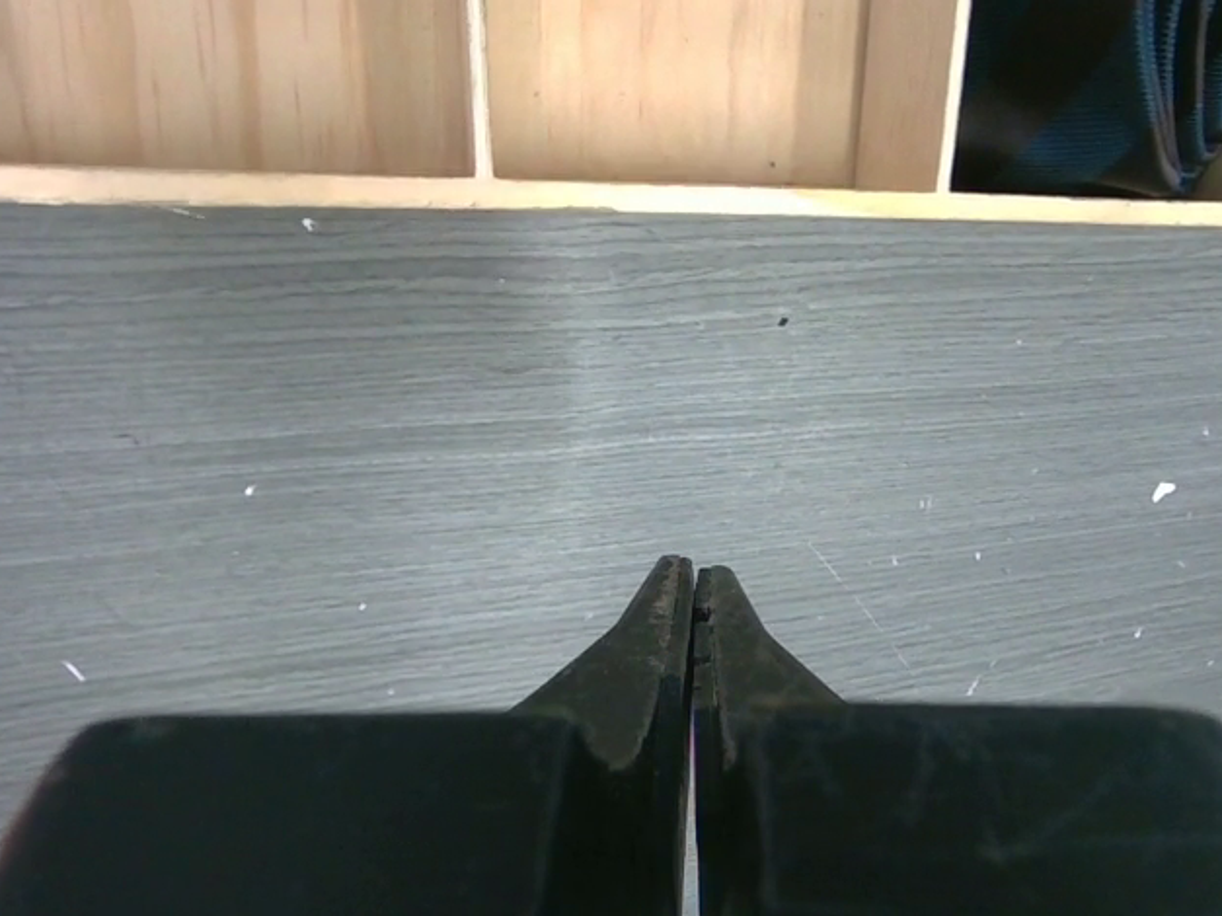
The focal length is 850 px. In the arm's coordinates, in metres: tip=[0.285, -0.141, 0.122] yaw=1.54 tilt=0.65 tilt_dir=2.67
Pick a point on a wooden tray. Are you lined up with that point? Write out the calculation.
Wooden tray: at (657, 195)
Going straight down, the gripper lands at: (582, 434)
Gap right in the image ≈ 0.009 m
Gap up in the image ≈ 0.065 m
Image right, in the arm's axes = (cos(yaw), sin(yaw)) = (cos(1.54), sin(1.54)) = (0.031, 1.000)
Image up, in the arm's axes = (-sin(yaw), cos(yaw)) = (-1.000, 0.031)
Move = gap right * image right + gap up * image up = 0.009 * (0.031, 1.000) + 0.065 * (-1.000, 0.031) = (-0.065, 0.011) m
Goal = tip + move = (0.285, -0.141) + (-0.065, 0.011) = (0.220, -0.130) m
Distance to move = sqrt((-0.065)^2 + 0.011^2) = 0.066 m
Lined up (within 0.02 m)? 0.066 >= 0.02, so no
